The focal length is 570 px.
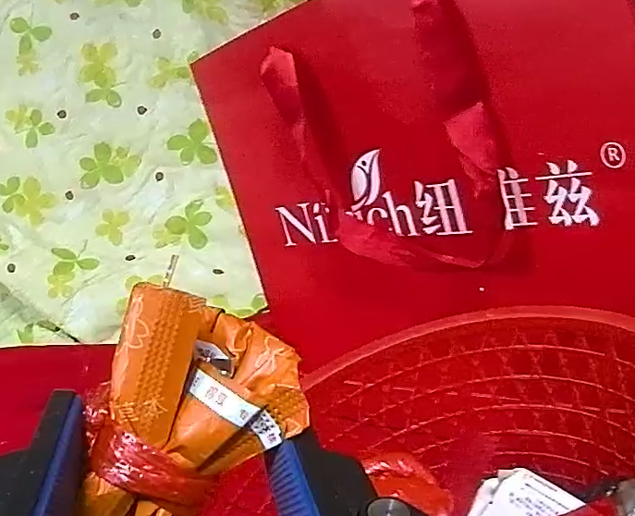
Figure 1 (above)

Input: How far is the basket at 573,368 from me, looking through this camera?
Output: 27.0 centimeters
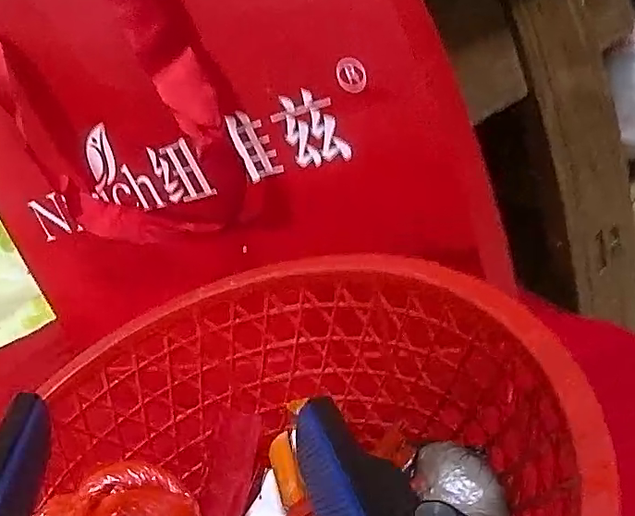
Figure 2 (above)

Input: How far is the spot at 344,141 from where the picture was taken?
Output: 27.2 centimeters
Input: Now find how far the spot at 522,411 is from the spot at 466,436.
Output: 5.2 centimeters
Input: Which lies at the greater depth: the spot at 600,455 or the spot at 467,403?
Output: the spot at 467,403
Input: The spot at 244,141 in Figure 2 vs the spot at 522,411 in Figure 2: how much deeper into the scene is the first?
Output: 11.7 centimeters
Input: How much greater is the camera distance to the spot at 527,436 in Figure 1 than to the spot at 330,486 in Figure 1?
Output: 20.2 centimeters
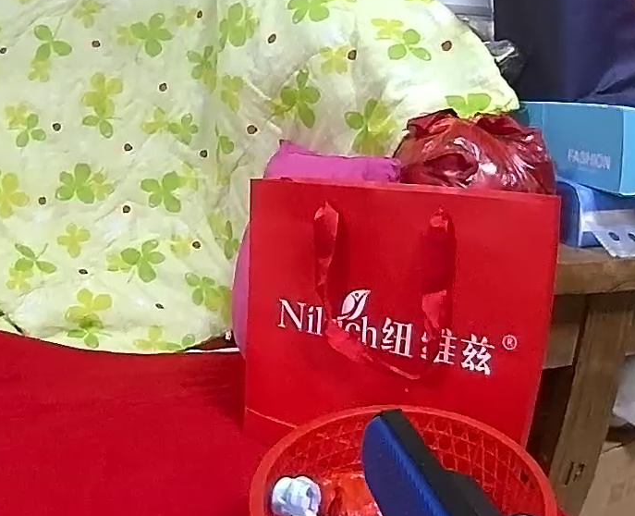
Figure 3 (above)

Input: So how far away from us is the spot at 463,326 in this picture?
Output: 55.7 centimeters
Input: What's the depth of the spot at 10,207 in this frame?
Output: 117.3 centimeters
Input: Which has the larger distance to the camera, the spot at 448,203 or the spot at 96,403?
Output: the spot at 96,403
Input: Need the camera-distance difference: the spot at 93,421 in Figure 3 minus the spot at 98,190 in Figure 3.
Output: -48.2 centimeters
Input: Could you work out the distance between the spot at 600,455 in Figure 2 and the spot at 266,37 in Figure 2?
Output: 22.0 centimeters
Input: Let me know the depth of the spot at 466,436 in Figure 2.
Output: 22.3 centimeters
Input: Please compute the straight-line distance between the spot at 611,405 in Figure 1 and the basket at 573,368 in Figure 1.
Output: 2.9 centimeters
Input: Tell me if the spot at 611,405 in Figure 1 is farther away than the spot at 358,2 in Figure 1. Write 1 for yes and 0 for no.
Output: 0
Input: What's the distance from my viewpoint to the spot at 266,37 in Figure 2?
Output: 25.5 centimeters
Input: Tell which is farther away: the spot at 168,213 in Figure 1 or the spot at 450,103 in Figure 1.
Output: the spot at 168,213 in Figure 1
